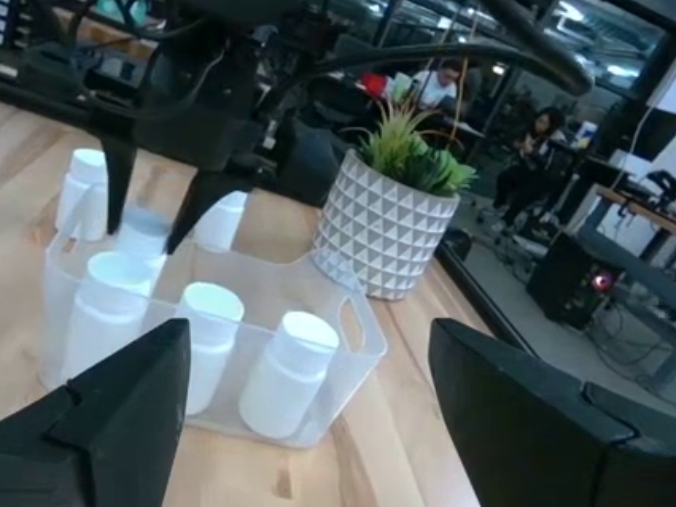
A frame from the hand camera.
measured depth of the spot at pixel 605,142: 382.1cm.
depth of the spot at pixel 85,78: 26.8cm.
farther of the spot at pixel 32,77 and the spot at pixel 473,89: The spot at pixel 473,89.
